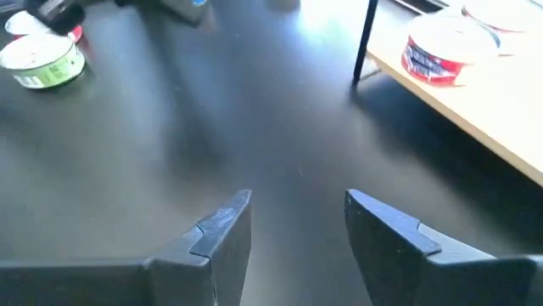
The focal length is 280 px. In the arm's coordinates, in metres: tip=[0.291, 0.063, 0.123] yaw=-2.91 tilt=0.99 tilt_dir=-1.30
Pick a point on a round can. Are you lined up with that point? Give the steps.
Round can: pixel (42, 59)
Spot straight below the gripper: (300, 278)
Gap right in the image ≈ -0.315 m
Gap up in the image ≈ 0.248 m
Image right, in the arm's axes = (cos(yaw), sin(yaw)) = (cos(-2.91), sin(-2.91)) = (-0.973, -0.230)
Image up, in the arm's axes = (-sin(yaw), cos(yaw)) = (0.230, -0.973)
Move = gap right * image right + gap up * image up = -0.315 * (-0.973, -0.230) + 0.248 * (0.230, -0.973) = (0.364, -0.169) m
New position = tip + move = (0.291, 0.063) + (0.364, -0.169) = (0.655, -0.106) m
Length of the move = sqrt(0.364^2 + (-0.169)^2) = 0.401 m
Lined up (within 0.02 m)? 0.401 >= 0.02, so no
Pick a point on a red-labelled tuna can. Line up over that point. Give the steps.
Red-labelled tuna can: pixel (451, 48)
Spot straight below the gripper: (300, 278)
Gap right in the image ≈ 0.156 m
Gap up in the image ≈ 0.193 m
Image right, in the arm's axes = (cos(yaw), sin(yaw)) = (cos(-2.91), sin(-2.91)) = (-0.973, -0.230)
Image up, in the arm's axes = (-sin(yaw), cos(yaw)) = (0.230, -0.973)
Move = gap right * image right + gap up * image up = 0.156 * (-0.973, -0.230) + 0.193 * (0.230, -0.973) = (-0.107, -0.224) m
New position = tip + move = (0.291, 0.063) + (-0.107, -0.224) = (0.184, -0.161) m
Length of the move = sqrt((-0.107)^2 + (-0.224)^2) = 0.248 m
Lined up before the move (within 0.02 m)? 0.248 >= 0.02, so no
